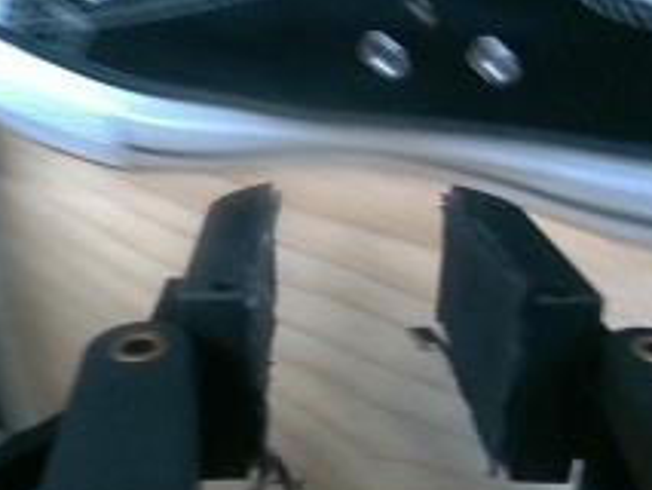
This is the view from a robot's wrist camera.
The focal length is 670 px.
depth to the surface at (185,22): 0.151 m.
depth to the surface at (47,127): 0.176 m.
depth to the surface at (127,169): 0.186 m.
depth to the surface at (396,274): 0.167 m.
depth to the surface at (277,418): 0.150 m.
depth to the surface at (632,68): 0.131 m.
